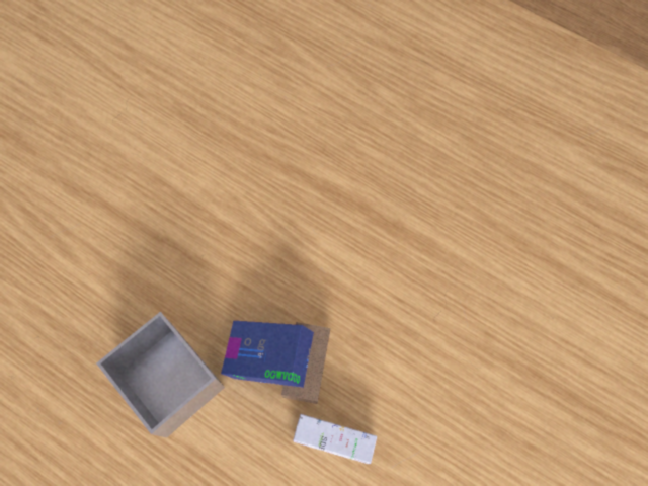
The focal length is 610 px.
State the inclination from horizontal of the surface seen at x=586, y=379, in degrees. 0
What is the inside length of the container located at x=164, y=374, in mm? 70
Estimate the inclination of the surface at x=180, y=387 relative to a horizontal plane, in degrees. 0
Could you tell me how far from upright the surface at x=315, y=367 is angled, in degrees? 90
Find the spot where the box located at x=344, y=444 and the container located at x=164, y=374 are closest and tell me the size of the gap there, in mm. 73
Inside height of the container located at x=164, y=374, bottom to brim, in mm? 54
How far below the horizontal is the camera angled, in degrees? 70
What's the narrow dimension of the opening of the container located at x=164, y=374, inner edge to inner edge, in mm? 60
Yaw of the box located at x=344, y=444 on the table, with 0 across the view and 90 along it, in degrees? 16
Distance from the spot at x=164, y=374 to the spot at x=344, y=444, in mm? 174
